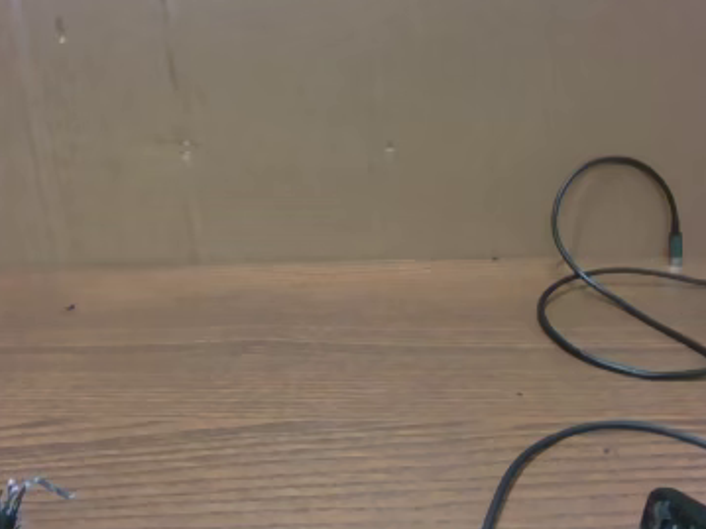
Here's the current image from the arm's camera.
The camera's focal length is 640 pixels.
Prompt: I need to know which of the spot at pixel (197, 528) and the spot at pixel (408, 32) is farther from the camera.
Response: spot at pixel (408, 32)

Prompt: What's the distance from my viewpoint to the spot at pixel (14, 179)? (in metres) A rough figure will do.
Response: 0.62

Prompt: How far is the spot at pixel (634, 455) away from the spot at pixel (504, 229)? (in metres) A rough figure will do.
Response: 0.29

